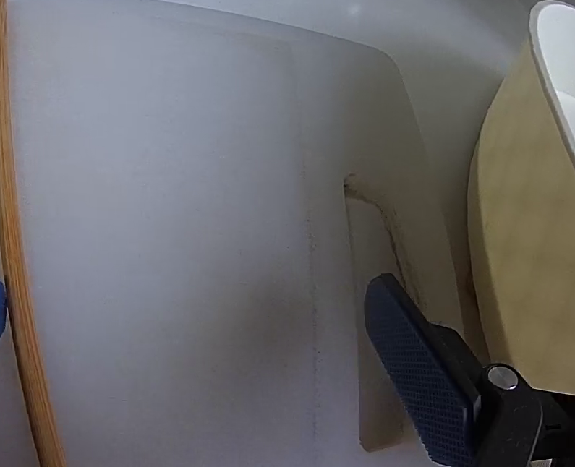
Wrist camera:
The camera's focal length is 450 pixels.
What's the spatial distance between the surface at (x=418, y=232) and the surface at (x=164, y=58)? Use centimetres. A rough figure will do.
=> 12 cm.
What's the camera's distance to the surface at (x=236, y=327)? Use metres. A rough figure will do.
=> 0.13 m.
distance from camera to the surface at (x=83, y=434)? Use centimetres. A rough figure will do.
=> 10 cm.
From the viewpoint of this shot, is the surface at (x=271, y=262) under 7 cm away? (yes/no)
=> No.
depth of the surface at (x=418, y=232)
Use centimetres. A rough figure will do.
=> 17 cm.
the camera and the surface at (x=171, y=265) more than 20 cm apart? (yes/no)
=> No.
